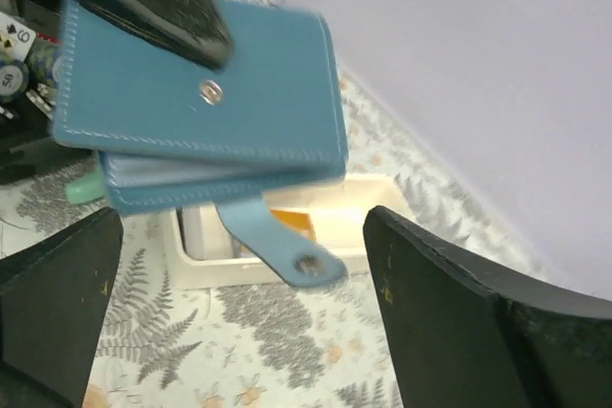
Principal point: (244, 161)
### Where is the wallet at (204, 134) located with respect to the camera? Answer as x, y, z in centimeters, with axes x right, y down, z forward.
[-1.3, -0.9, 15.4]

